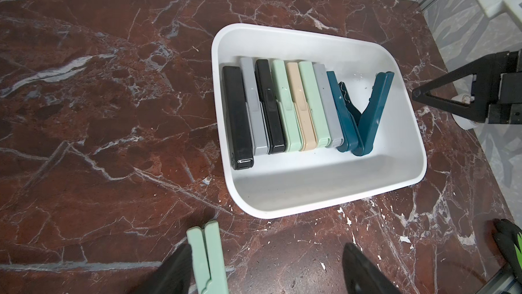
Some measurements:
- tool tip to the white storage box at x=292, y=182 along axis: 0.192 metres
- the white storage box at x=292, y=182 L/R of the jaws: right
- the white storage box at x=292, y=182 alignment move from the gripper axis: right: 0.041 metres, down: 0.107 metres
